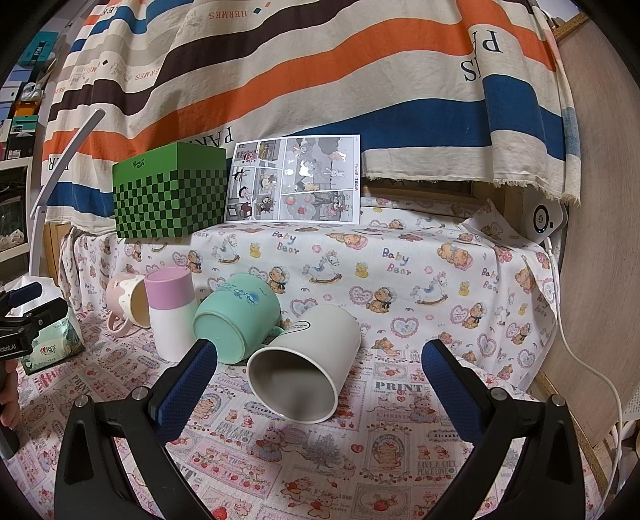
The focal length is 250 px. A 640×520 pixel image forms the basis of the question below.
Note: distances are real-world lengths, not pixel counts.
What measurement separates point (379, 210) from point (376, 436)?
31.5cm

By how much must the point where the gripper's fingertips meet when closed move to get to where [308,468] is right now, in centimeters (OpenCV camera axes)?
(-1.0, 12.0, 1.8)

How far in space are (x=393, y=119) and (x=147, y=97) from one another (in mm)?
447

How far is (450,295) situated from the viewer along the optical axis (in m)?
0.272

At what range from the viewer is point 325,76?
1.080ft

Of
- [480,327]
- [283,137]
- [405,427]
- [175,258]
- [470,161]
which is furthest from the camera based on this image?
[283,137]

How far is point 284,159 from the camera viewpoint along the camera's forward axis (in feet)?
1.275

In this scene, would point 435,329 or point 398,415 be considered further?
point 435,329

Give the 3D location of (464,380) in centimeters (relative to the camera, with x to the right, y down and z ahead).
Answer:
(5.2, 4.0, 7.1)

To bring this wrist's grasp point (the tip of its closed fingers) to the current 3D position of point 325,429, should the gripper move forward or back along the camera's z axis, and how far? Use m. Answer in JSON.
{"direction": "forward", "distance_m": 0.060}

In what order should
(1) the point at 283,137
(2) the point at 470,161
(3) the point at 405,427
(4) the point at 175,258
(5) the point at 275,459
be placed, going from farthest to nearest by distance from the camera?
(1) the point at 283,137, (4) the point at 175,258, (2) the point at 470,161, (3) the point at 405,427, (5) the point at 275,459

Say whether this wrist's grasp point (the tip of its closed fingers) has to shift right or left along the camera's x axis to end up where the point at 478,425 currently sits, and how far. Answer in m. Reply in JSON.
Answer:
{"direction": "right", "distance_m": 0.049}

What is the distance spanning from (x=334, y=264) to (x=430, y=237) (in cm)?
13.2

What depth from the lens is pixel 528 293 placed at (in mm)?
243

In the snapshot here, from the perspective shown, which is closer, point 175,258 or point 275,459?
point 275,459

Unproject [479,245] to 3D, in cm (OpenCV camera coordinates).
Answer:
(19.6, -2.9, 25.6)

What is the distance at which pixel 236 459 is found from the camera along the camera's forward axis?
0.148 metres

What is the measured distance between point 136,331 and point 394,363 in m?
0.396

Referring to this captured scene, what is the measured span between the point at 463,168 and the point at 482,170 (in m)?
0.027

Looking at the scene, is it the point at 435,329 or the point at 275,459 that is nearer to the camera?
the point at 275,459

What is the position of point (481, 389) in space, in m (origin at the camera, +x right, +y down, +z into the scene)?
(0.056, 0.041, 0.064)

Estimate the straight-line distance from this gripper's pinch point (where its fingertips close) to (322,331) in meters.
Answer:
0.093

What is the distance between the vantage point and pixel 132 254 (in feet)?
1.136

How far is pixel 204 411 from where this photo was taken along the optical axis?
0.638 feet

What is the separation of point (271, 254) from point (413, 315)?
19.5cm

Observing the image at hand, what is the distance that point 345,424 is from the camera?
195 mm

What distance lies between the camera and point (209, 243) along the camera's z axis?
31.6 centimetres
